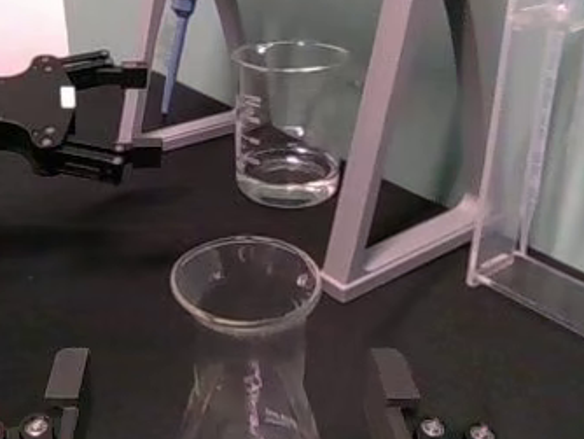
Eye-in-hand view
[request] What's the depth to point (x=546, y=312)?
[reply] ~17.7 inches
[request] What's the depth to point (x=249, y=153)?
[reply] ~21.9 inches
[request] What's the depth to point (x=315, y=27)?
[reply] ~25.3 inches
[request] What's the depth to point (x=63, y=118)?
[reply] ~15.5 inches
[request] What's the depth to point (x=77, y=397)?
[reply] ~5.8 inches
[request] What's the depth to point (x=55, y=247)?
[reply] ~19.5 inches
